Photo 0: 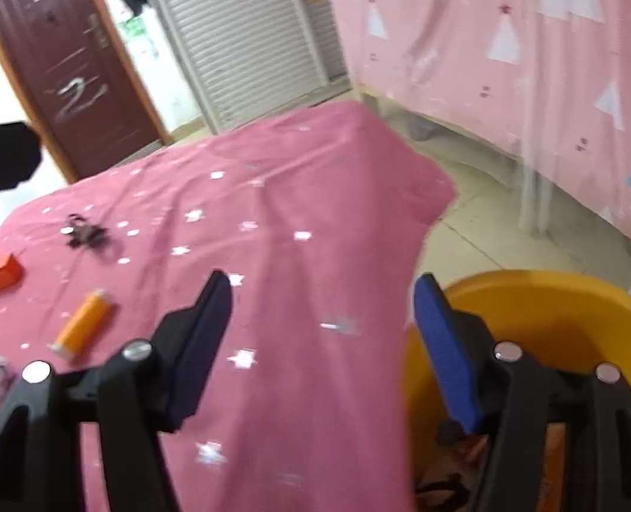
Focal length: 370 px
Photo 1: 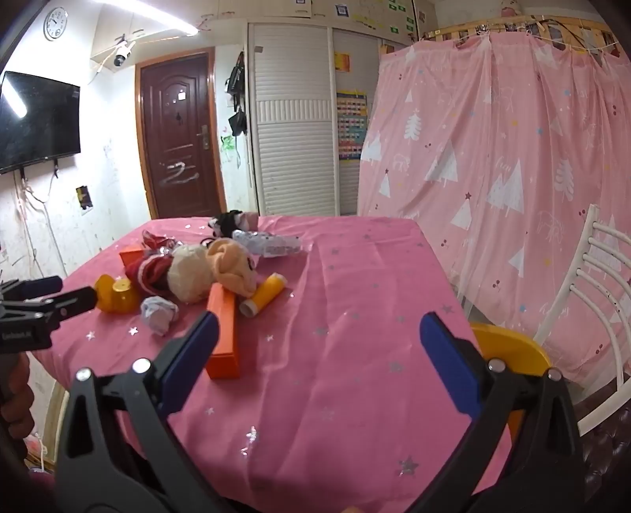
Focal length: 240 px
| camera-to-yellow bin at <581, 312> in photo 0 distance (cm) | 24.8 |
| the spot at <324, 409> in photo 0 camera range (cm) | 14.0 |
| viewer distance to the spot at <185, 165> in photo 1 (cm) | 219.5 |
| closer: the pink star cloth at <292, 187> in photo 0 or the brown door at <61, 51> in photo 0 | pink star cloth |
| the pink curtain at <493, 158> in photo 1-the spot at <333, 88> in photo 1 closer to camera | pink curtain at <493, 158> in photo 1 |
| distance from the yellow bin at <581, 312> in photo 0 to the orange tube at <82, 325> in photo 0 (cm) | 37.8 |
